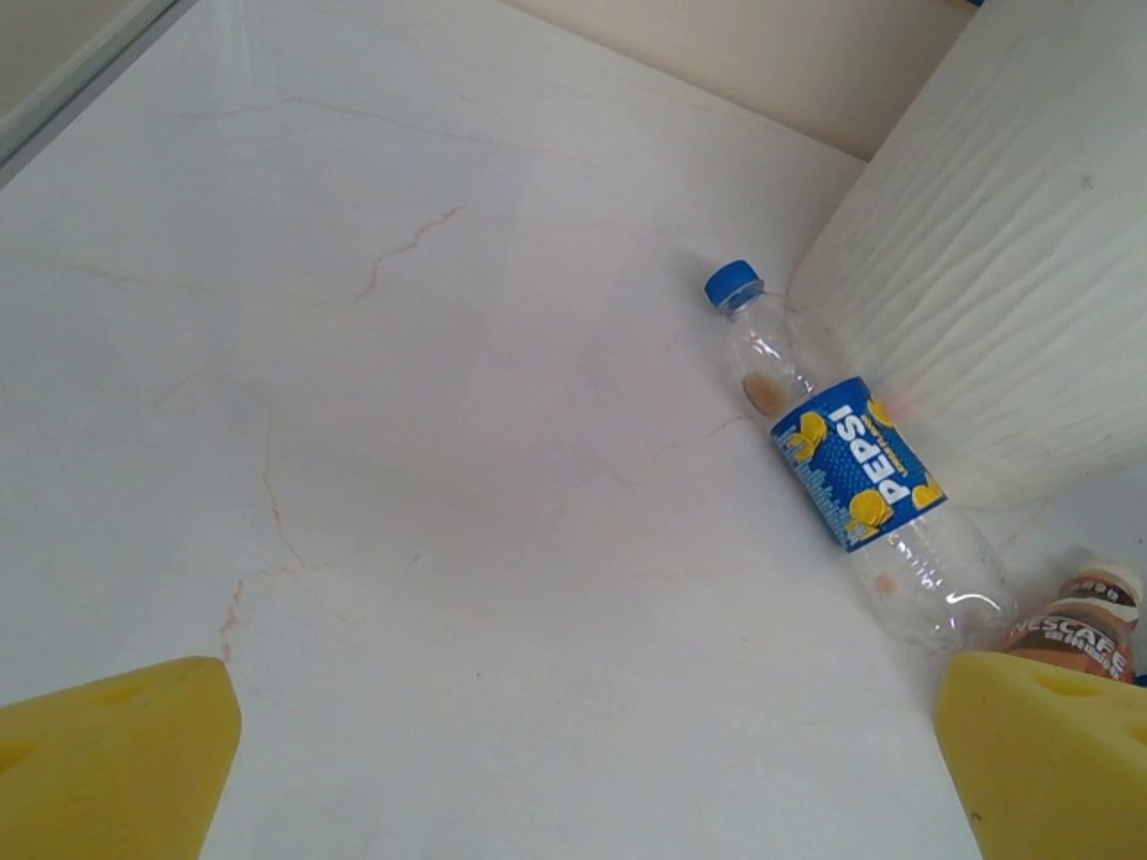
in the photo, does the blue lemon label have to go down or up to get to the brown bottle?
Down.

Is the blue lemon label too wide to fit between gripper fingers that open to 31 mm? (yes/no)
Yes.

Along the horizontal axis of the image, is the blue lemon label left or right of the brown bottle?
Left.

